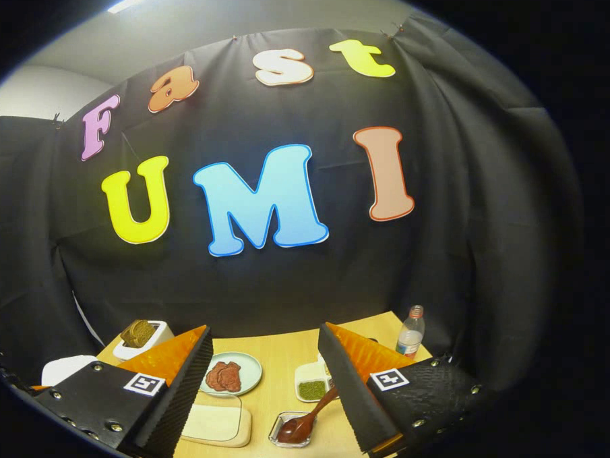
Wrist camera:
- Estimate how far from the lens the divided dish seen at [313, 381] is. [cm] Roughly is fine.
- About 39 cm
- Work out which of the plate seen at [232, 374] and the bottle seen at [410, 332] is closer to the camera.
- The bottle
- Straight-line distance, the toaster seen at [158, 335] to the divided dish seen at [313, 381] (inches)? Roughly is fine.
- About 17 in
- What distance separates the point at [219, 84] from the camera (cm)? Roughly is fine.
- About 51 cm
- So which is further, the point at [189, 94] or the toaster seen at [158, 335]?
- The point at [189, 94]
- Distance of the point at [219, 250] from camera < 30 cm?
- Nope
